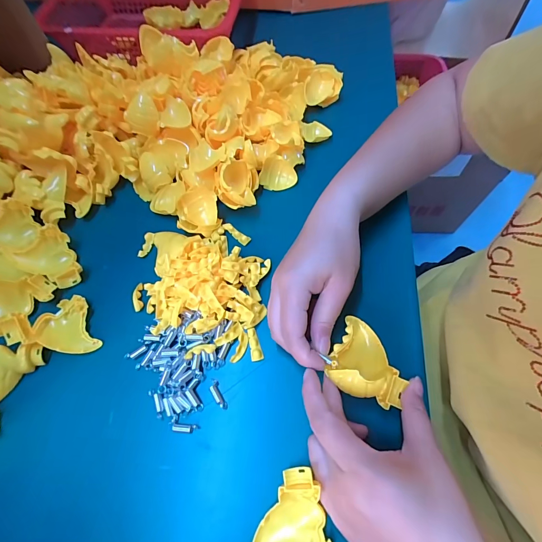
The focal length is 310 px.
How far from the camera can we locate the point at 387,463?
204 mm

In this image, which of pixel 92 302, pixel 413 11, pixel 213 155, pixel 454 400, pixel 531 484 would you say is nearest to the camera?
pixel 531 484

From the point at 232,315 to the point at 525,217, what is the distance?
0.781ft

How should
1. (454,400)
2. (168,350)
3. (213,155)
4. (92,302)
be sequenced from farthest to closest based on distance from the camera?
(213,155) → (92,302) → (168,350) → (454,400)

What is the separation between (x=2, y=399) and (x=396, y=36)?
131.7cm

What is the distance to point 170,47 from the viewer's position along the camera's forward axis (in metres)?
0.384

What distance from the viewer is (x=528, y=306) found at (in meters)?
0.193

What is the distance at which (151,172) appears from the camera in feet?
1.193

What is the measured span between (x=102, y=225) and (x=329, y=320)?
0.920 ft

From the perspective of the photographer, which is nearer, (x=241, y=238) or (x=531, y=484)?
(x=531, y=484)

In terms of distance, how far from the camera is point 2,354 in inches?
11.03

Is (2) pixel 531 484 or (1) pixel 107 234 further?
(1) pixel 107 234

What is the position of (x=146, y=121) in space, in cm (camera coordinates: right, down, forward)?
(-14.4, -17.3, 36.3)

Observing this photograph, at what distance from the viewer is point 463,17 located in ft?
3.689

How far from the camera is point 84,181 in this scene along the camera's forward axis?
37.0 cm

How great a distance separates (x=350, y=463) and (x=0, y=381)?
0.304m

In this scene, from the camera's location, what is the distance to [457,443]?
267 millimetres

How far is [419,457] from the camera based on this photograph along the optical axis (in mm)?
210

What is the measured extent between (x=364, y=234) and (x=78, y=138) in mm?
347

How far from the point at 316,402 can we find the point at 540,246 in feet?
0.589

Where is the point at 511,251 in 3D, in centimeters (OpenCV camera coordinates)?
(16.0, -1.3, 20.9)

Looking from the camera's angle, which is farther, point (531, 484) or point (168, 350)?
point (168, 350)

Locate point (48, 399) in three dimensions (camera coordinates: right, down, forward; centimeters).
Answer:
(-21.5, 12.4, 30.3)
